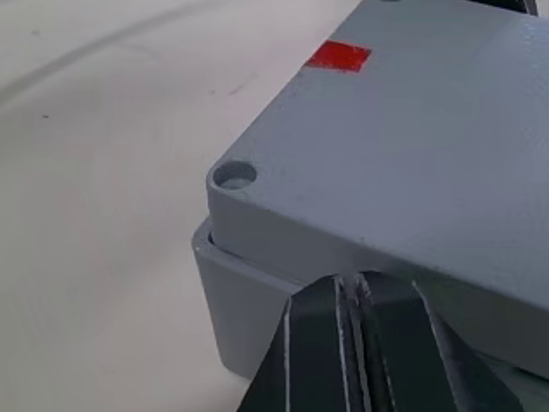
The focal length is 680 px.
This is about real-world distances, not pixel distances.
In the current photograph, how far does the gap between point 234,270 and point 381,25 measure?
6.1 centimetres

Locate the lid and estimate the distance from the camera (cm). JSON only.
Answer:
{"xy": [471, 163], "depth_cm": 11.1}

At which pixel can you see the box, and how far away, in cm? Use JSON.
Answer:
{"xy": [264, 293], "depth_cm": 11.7}

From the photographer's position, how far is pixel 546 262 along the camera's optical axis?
94 mm

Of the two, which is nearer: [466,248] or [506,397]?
[506,397]

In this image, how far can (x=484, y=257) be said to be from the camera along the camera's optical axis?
96mm

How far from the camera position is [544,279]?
0.302 ft

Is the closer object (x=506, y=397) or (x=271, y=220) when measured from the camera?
(x=506, y=397)

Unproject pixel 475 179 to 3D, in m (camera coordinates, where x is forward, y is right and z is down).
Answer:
(0.108, 0.032, -0.004)

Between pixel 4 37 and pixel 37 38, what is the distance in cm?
1.2

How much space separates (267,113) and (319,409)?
0.066 meters

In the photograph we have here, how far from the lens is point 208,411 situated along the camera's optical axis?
5.48 inches

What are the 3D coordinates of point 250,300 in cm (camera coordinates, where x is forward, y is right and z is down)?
(12.1, -0.4, 1.7)

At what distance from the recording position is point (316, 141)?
11.7 centimetres

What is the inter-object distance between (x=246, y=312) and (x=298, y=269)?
0.019m

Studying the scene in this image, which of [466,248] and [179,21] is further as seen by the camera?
[179,21]

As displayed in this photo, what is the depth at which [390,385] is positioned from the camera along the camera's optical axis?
0.070 metres

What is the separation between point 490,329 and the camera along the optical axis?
9.6 cm

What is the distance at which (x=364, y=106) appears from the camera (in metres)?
0.123
